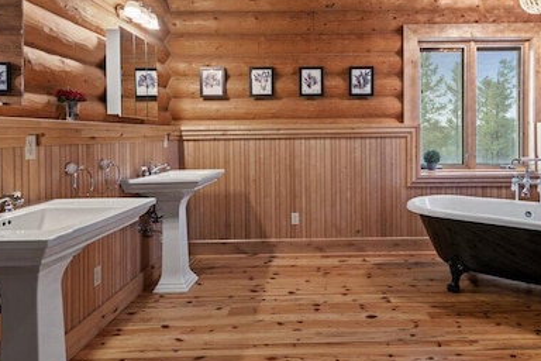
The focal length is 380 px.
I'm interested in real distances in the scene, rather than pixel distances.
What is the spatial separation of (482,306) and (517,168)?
5.37 ft

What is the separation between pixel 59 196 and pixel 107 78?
0.99 meters

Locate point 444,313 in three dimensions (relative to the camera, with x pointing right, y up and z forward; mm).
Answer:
(1156, -862, 2473)

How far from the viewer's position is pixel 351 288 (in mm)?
2966

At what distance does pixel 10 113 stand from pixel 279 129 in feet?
7.13

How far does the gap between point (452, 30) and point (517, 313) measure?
8.41 ft

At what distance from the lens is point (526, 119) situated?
3.56 m

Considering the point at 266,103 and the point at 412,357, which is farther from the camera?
the point at 266,103

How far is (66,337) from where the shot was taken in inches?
89.6

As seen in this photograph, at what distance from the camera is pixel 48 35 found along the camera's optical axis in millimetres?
2220

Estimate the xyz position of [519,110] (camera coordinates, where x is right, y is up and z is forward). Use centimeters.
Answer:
(259, 72, 359)

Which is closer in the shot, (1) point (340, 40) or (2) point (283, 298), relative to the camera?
(2) point (283, 298)

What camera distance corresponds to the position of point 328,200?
372cm

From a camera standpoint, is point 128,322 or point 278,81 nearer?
point 128,322

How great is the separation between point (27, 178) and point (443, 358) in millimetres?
2266

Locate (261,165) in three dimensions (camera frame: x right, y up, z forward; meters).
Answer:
(-0.06, 0.17, 3.76)

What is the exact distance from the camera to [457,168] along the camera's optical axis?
12.2 feet

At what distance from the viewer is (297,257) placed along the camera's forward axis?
3.71m

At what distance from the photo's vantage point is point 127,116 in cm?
297

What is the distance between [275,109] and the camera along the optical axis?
3744mm

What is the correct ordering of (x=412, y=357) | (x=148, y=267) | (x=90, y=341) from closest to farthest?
(x=412, y=357) < (x=90, y=341) < (x=148, y=267)

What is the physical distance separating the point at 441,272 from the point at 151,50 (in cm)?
313

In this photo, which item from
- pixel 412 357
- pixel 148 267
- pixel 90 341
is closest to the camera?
pixel 412 357
